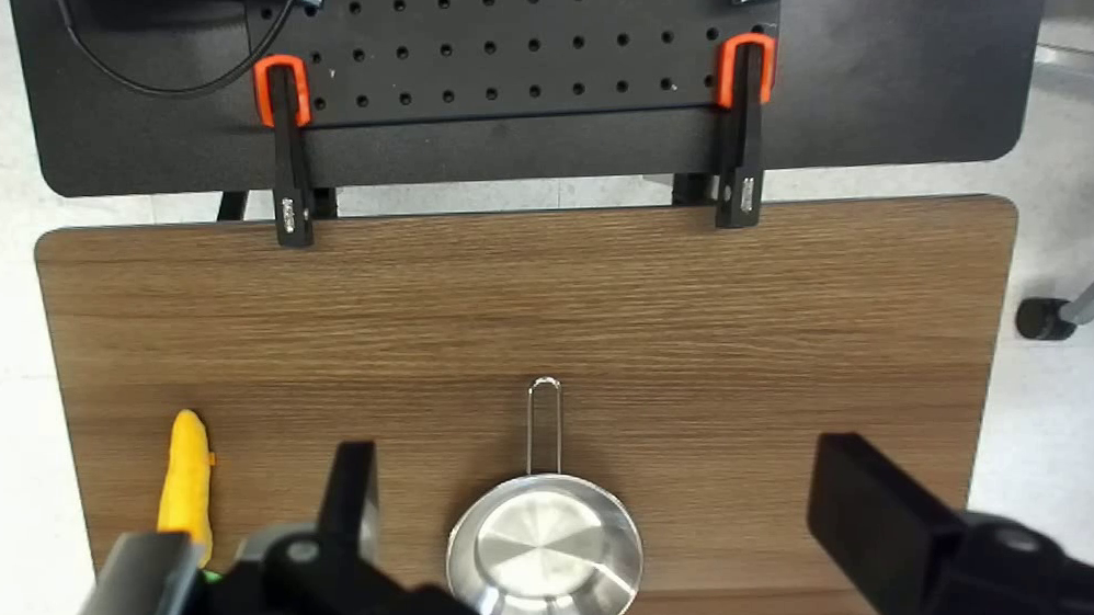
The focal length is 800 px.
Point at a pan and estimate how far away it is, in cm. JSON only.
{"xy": [543, 559], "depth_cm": 58.4}
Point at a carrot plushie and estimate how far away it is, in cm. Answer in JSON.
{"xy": [185, 483], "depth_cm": 52.3}
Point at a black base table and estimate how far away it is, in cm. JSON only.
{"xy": [514, 145], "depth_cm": 47.7}
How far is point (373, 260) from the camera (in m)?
0.511
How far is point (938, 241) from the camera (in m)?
0.502
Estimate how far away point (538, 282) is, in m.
0.515
